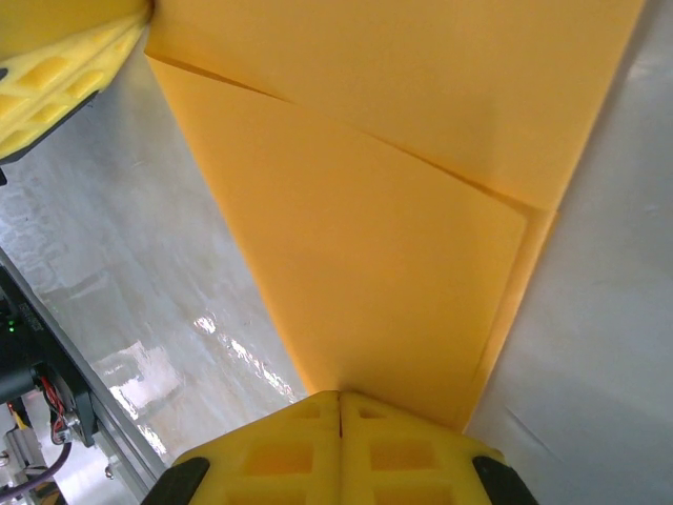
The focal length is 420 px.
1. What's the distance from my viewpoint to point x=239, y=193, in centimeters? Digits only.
9.4
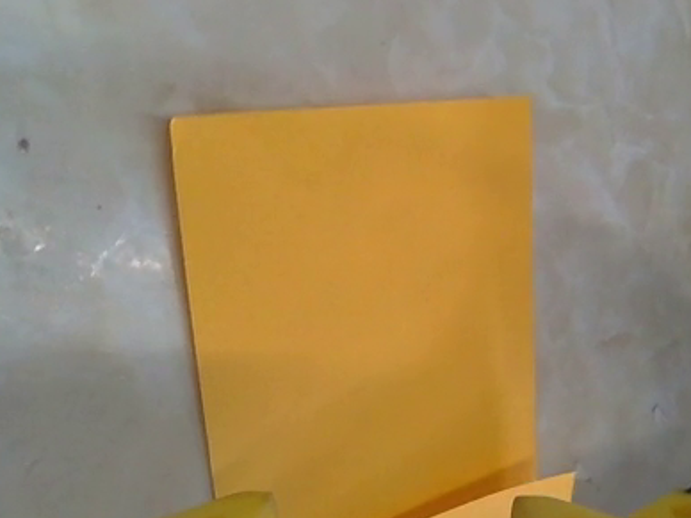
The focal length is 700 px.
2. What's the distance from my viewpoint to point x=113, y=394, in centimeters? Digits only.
13.2
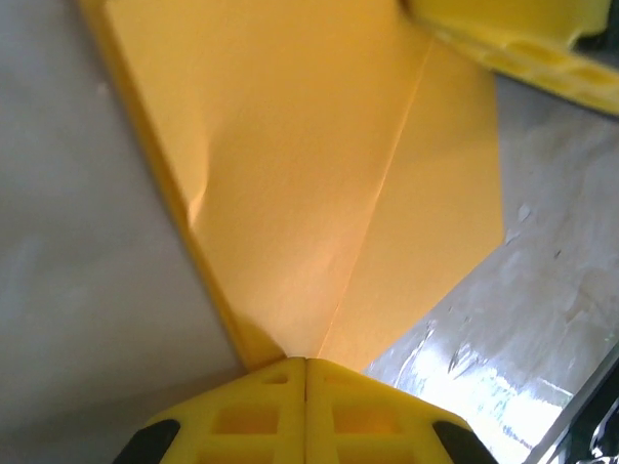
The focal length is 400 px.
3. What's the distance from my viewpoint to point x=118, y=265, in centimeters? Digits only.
6.4
